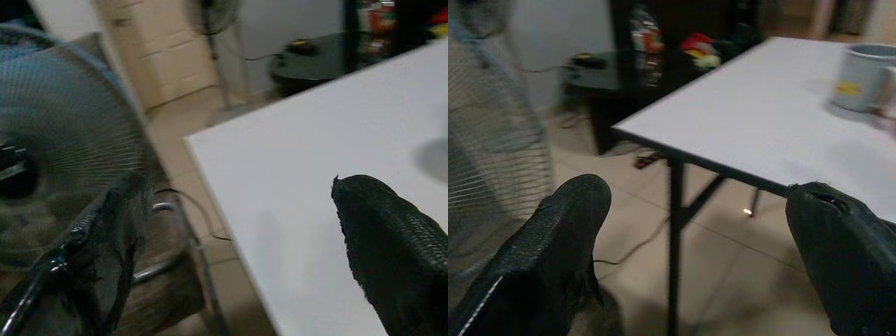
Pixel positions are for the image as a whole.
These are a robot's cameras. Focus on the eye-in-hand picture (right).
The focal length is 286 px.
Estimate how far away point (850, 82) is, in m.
0.392
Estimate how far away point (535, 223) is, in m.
0.066
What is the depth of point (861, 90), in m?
0.388
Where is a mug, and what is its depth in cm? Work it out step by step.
Pixel: (866, 77)
Edge pixels: (853, 110), (874, 44)
Span in pixels = sqrt((874 - 853)**2 + (110 - 44)**2) = 69 px
True span ~ 9.2 cm
Depth = focal length * true span / span in pixels = 286 * 9.2 / 69 = 38.1 cm
